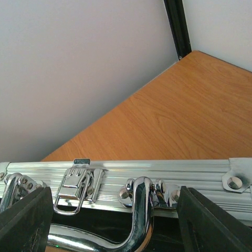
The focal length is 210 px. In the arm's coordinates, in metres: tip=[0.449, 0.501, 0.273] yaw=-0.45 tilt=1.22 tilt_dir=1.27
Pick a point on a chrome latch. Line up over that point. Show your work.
Chrome latch: pixel (75, 192)
Going straight down, the gripper lands at: (129, 212)
Gap right in the image ≈ -0.032 m
Gap up in the image ≈ 0.014 m
Image right, in the arm's axes = (cos(yaw), sin(yaw)) = (cos(-0.45), sin(-0.45)) = (0.900, -0.435)
Image up, in the arm's axes = (-sin(yaw), cos(yaw)) = (0.435, 0.900)
Move = gap right × image right + gap up × image up = -0.032 × (0.900, -0.435) + 0.014 × (0.435, 0.900) = (-0.023, 0.027) m
Goal = tip + move = (0.449, 0.501) + (-0.023, 0.027) = (0.426, 0.528) m
Distance to move = √((-0.023)² + 0.027²) = 0.035 m
Lined up to begin with (within 0.02 m)? 0.035 ≥ 0.02, so no
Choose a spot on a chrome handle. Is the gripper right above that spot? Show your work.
Chrome handle: pixel (141, 220)
Going straight down, the gripper lands at: (129, 212)
Gap right in the image ≈ 0.010 m
Gap up in the image ≈ -0.009 m
Image right, in the arm's axes = (cos(yaw), sin(yaw)) = (cos(-0.45), sin(-0.45)) = (0.900, -0.435)
Image up, in the arm's axes = (-sin(yaw), cos(yaw)) = (0.435, 0.900)
Move = gap right × image right + gap up × image up = 0.010 × (0.900, -0.435) + (-0.009) × (0.435, 0.900) = (0.005, -0.012) m
Goal = tip + move = (0.449, 0.501) + (0.005, -0.012) = (0.454, 0.489) m
Distance to move = √(0.005² + (-0.012)²) = 0.013 m
Lined up (within 0.02 m)? 0.013 < 0.02, so yes
